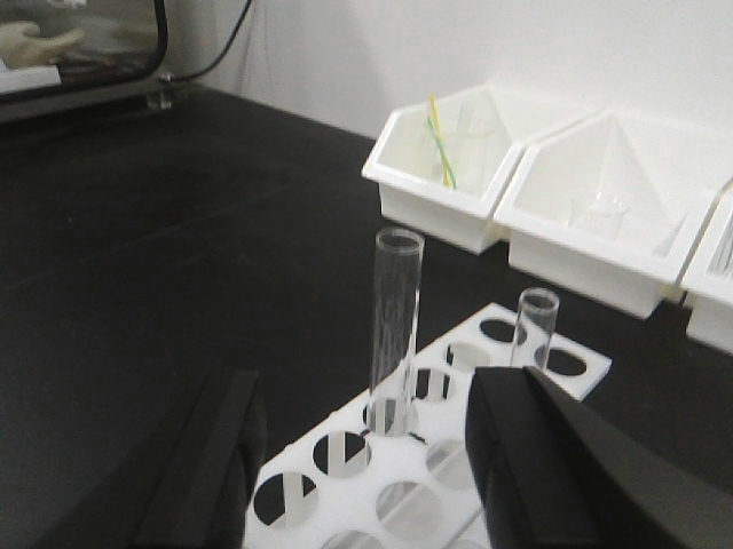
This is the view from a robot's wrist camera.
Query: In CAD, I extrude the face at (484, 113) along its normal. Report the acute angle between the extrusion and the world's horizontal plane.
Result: 33°.
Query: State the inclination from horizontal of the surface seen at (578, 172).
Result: 66°.
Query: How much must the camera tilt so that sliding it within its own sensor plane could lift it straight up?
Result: 32°.
